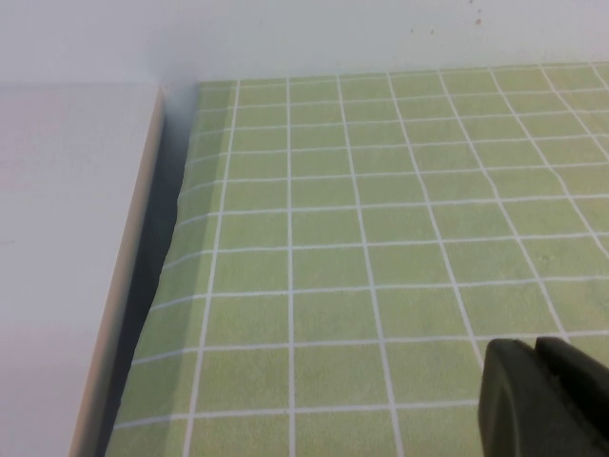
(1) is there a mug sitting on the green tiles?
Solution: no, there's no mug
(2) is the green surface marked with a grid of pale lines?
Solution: yes, it is
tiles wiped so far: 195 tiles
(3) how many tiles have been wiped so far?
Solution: 195 tiles have been wiped so far.
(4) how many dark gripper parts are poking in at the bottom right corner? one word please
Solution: one
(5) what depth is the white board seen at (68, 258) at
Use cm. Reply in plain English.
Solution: Roughly 38.2cm from the viewpoint.
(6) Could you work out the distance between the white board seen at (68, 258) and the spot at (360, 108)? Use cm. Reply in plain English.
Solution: I'd say 28.6cm.
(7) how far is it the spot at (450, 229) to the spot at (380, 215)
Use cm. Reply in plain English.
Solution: It's about 4.9cm.
